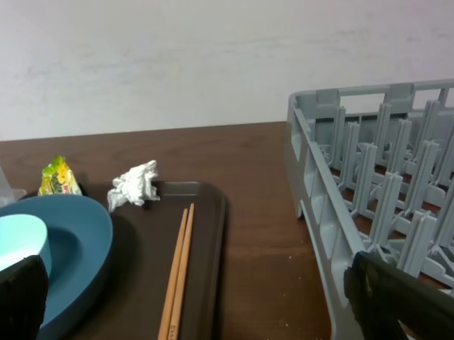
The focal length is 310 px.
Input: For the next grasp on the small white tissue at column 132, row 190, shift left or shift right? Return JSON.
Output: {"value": "left"}
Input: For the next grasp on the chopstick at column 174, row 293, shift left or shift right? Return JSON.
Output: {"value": "left"}
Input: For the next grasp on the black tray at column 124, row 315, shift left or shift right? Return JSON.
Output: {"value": "left"}
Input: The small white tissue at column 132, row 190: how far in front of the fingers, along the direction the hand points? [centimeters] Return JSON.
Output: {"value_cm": 28.5}
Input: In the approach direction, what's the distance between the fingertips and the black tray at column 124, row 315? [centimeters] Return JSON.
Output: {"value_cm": 12.0}
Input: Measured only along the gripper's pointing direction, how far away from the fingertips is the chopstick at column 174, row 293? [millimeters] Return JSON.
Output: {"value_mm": 136}
